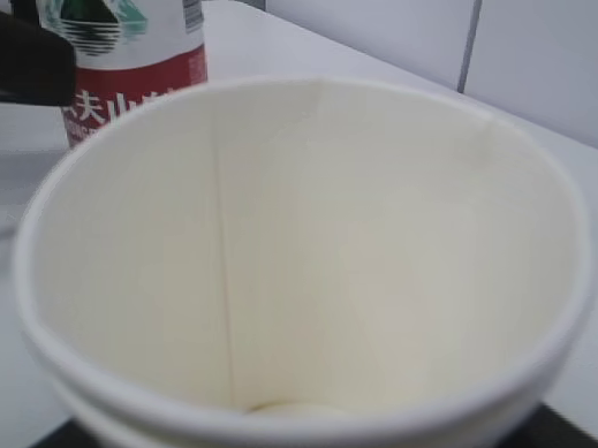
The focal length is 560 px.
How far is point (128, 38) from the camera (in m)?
0.211
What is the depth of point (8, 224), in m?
0.290
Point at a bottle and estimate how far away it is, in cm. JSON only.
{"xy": [138, 46], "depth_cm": 21.4}
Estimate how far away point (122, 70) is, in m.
0.216
